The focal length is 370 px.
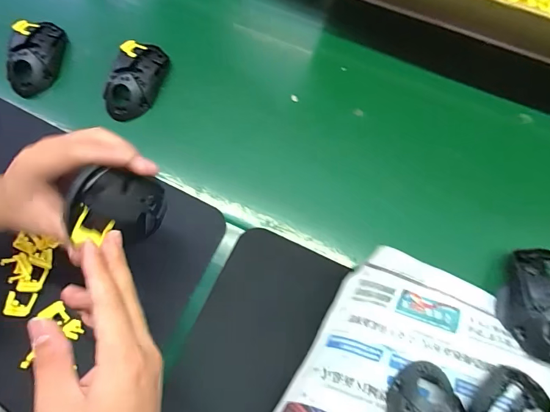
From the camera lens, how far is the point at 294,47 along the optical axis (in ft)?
1.705

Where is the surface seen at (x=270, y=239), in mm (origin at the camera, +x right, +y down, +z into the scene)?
(-7, 38, 417)

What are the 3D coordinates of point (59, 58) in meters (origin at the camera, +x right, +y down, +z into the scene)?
(-0.292, -0.201, 0.469)

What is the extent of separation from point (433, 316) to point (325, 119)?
271 mm

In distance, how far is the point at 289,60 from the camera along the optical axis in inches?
20.17

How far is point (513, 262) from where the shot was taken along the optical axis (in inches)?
16.98

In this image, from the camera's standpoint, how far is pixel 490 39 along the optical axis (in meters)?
0.536

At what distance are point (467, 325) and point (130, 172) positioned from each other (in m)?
0.364

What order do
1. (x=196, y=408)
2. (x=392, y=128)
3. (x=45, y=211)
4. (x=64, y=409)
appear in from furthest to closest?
1. (x=392, y=128)
2. (x=196, y=408)
3. (x=45, y=211)
4. (x=64, y=409)

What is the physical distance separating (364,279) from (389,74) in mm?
303

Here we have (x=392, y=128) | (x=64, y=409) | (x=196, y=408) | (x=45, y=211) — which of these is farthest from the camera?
(x=392, y=128)

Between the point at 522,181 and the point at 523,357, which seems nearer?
the point at 523,357

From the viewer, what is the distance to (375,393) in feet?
1.243

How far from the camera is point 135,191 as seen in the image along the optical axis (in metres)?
0.271

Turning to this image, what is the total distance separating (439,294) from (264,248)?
190 millimetres

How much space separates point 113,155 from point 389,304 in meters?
0.307

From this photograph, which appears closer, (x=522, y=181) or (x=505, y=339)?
(x=505, y=339)

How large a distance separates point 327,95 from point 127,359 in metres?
0.413

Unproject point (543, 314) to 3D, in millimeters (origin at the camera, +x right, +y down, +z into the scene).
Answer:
(258, 105, 382)

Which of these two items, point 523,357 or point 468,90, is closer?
point 523,357

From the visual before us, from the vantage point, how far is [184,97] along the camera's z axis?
1.645ft

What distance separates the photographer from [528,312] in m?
0.389

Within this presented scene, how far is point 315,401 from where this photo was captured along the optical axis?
0.368 metres
